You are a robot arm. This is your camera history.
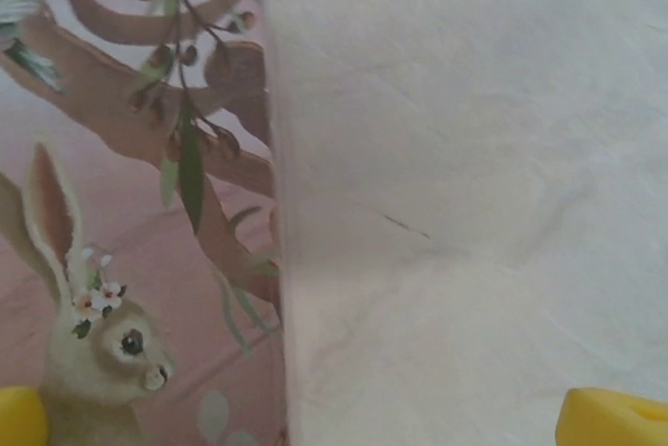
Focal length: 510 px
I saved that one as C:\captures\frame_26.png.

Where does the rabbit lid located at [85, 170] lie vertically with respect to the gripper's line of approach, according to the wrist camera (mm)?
40mm up
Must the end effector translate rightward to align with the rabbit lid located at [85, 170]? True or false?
false
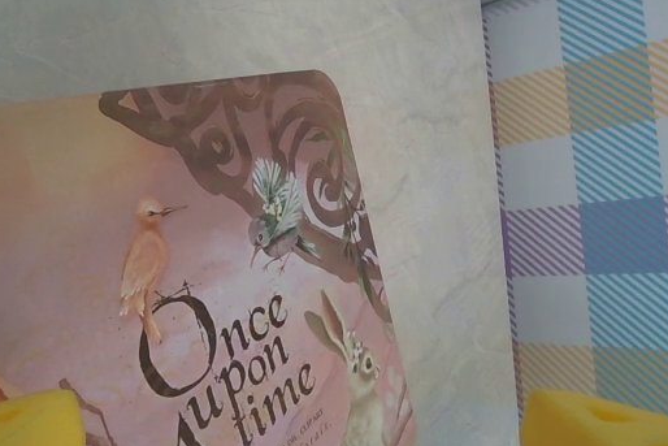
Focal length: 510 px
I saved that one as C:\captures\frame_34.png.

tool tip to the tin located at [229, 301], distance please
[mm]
~68mm
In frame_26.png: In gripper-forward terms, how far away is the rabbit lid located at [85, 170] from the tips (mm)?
~21mm
